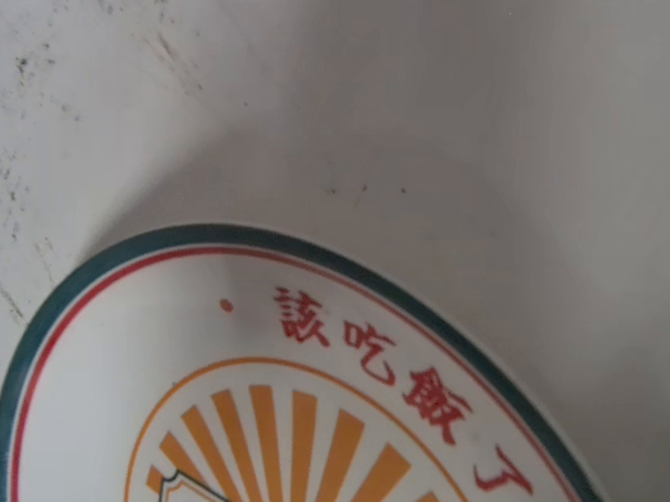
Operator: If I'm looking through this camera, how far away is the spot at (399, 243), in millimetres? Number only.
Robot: 113
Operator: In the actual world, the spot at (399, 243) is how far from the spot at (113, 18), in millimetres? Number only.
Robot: 94
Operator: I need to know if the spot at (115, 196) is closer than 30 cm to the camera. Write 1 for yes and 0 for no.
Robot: 1
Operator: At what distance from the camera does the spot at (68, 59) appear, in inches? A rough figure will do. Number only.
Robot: 6
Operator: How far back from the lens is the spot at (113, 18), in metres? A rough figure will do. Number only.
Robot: 0.15
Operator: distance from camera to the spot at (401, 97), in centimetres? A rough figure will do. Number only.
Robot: 11
